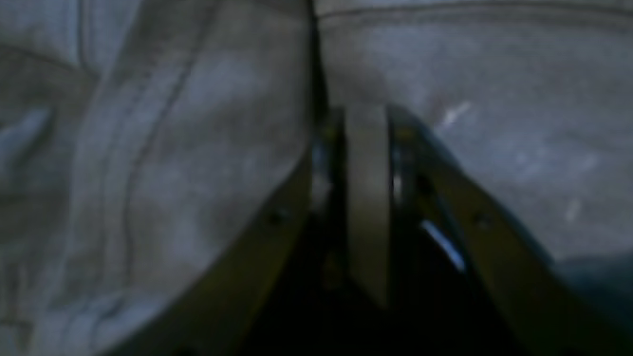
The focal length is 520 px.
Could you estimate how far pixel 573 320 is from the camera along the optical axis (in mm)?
61

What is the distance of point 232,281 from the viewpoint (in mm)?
72

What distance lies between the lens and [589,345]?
5.7cm

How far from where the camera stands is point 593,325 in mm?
60

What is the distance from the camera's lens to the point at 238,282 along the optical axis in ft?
0.234

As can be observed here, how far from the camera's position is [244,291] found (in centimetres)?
7.0

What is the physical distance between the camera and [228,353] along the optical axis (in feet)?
0.196

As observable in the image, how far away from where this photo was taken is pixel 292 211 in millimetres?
85
